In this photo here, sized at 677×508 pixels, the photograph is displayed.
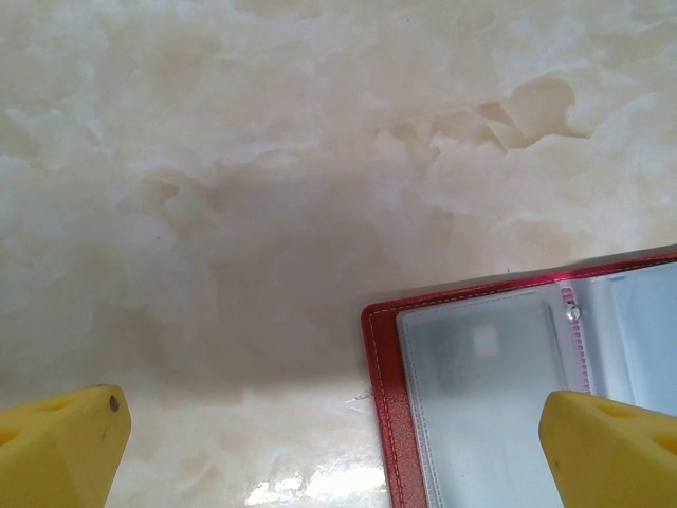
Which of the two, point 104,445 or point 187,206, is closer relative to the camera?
point 104,445

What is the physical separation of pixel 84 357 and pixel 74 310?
18 mm

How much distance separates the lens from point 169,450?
15.4 centimetres

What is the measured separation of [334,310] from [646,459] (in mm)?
107

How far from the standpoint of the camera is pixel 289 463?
0.508ft

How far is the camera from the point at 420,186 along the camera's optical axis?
16.2cm

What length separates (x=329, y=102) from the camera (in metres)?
0.163

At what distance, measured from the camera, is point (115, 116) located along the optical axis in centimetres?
16.1

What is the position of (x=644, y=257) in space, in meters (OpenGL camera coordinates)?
(0.124, 0.000, -0.163)

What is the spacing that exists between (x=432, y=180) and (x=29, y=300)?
0.161 metres

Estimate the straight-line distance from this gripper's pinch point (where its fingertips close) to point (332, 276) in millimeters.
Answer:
71

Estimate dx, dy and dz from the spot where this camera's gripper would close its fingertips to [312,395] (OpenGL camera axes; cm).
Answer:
(-0.8, -1.8, -6.3)

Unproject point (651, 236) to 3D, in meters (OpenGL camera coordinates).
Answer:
(0.127, 0.008, -0.164)

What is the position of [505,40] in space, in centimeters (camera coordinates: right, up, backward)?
(7.0, 8.8, -16.7)

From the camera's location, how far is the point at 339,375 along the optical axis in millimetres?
157

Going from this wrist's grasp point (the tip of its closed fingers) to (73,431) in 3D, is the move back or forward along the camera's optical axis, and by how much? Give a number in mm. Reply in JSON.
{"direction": "back", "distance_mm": 18}

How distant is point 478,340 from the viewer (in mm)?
159

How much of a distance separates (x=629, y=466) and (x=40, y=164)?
0.198 m

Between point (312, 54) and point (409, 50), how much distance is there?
0.039 meters

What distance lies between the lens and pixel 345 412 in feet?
0.514

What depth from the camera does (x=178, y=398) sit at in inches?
6.11

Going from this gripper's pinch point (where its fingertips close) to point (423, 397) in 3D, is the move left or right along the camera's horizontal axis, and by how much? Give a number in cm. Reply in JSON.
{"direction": "right", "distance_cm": 3.4}

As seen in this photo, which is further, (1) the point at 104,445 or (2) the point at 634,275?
(2) the point at 634,275
